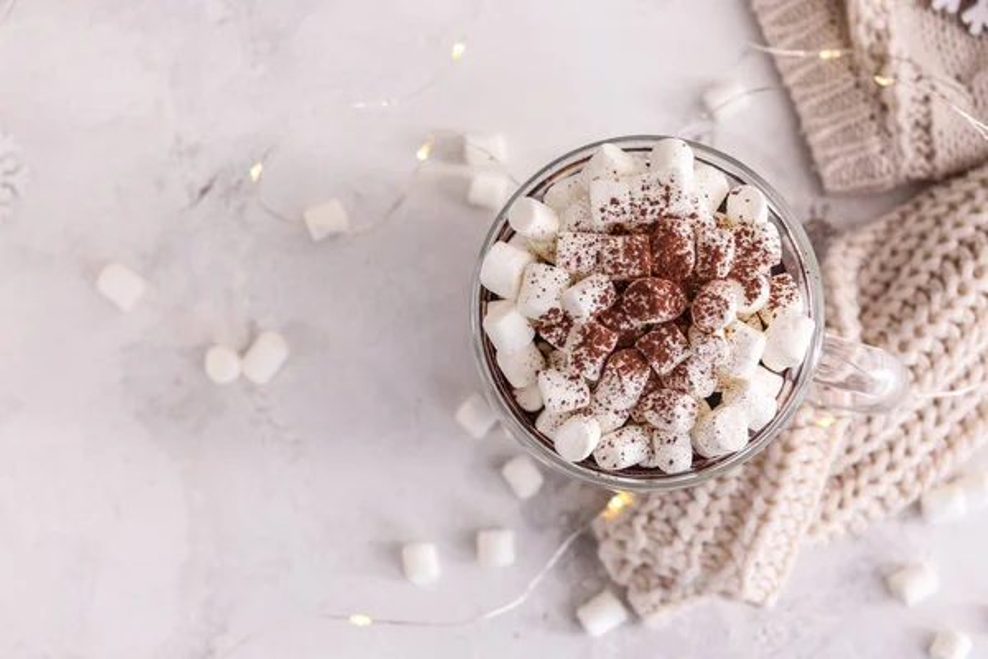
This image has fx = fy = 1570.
In camera coordinates, the clear glass cup at pixel (x=815, y=373) has a depth of 18.0 inches.
In camera coordinates, the marshmallow at pixel (x=674, y=249) has a depth of 15.9 inches.
The mug handle at pixel (x=860, y=378) has a depth from the camera of 18.2 inches.
Relative to the camera, the surface at (x=5, y=121) sits at a depth of 20.1 inches.
Taking depth into account, the mug handle at pixel (x=860, y=378) and the cup rim at pixel (x=723, y=462) are 2.2 inches apart.
The distance from the camera to the cup rim at pixel (x=723, y=462) is 17.1 inches.
The distance from the camera to the surface at (x=501, y=560) comes out to 19.9 inches.
The surface at (x=160, y=560) is at a depth of 20.1 inches.
